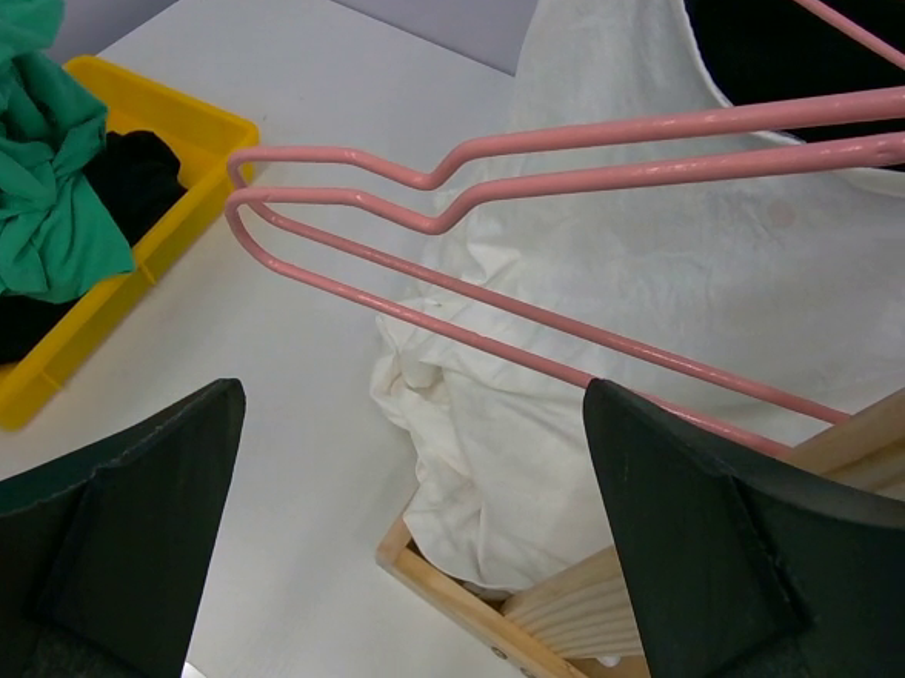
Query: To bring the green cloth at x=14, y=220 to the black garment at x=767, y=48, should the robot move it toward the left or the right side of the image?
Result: Right
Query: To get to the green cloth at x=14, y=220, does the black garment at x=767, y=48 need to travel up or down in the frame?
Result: Down
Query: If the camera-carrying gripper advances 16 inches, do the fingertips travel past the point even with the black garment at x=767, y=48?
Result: Yes
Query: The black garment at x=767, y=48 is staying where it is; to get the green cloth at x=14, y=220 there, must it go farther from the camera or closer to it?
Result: Closer
